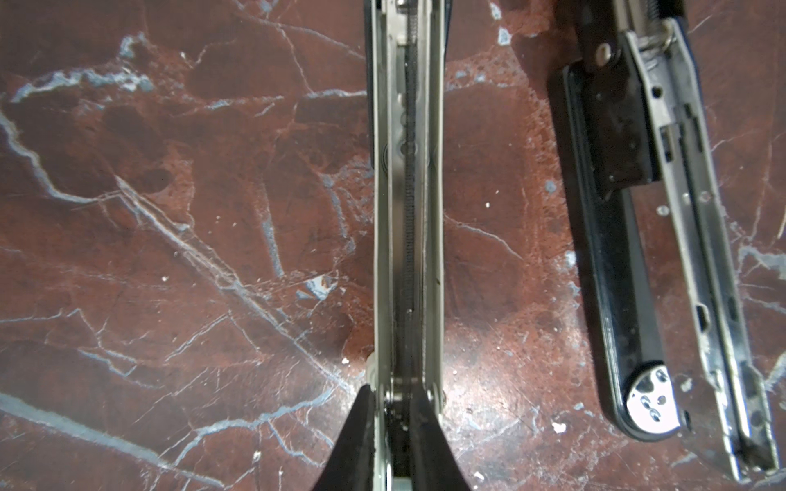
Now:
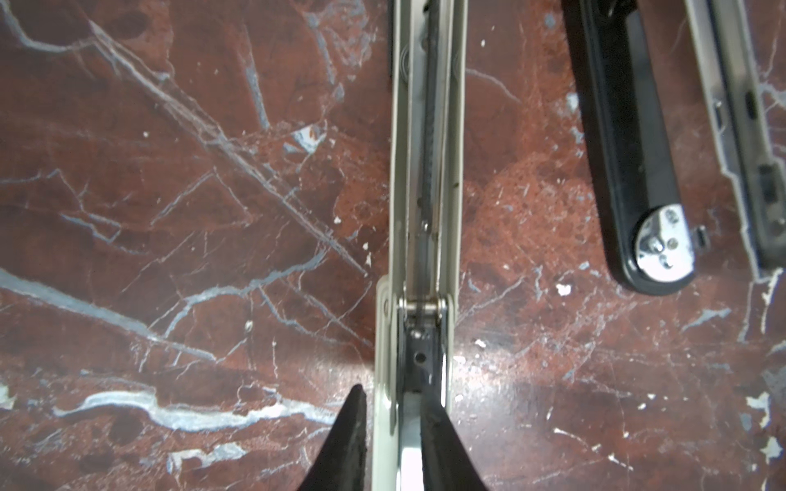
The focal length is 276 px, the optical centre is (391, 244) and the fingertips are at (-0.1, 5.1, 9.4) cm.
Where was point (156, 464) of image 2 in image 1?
out of view
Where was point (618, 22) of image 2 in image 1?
[614, 203]
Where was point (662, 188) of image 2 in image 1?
[653, 348]
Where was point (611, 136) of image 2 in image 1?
[606, 298]
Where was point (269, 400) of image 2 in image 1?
out of view
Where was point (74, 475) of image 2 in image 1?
out of view
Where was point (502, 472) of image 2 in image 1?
out of view
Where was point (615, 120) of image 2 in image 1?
[610, 285]
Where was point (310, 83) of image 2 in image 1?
[323, 237]
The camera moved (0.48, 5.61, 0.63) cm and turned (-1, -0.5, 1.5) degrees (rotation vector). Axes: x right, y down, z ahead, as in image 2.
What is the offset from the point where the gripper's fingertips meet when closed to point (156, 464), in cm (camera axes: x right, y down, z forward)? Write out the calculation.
In image 1: out of view, so can't triangulate
Depth by eye ~ 12.8 cm
Right of the camera ~ -11.0 cm
Down from the camera ~ 9.6 cm
From the fingertips = (right, down, depth) - fingertips = (-11.0, 9.6, 12.8) - (-0.1, 5.1, 9.4) = (-10.9, 4.5, 3.4) cm
If I closed now, would that point be between the fingertips? no
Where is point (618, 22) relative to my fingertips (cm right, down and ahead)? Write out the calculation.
In image 1: (614, 203)
Lens distortion: small
Without the rotation = (614, 203) rotated by (1, 0.5, -1.5) degrees = (617, 192)
Shift in y = 192 - 22 = 170 px
Pixels from centre = 192 - 244 = -52 px
Depth = (focal length * move down - pixels from centre * move ahead) / shift = (276 * 5.61 - (-52) * 0.63) / 170 = (1548.36 - (-32.76)) / 170 = 1581.12 / 170 = 9.3 cm
Right of the camera ~ 7.7 cm
Down from the camera ~ -7.0 cm
From the fingertips = (right, down, depth) - fingertips = (7.7, -7.0, 9.3) - (-0.1, 5.1, 9.4) = (7.8, -12.1, -0.1) cm
If I closed now, would that point be between the fingertips? no
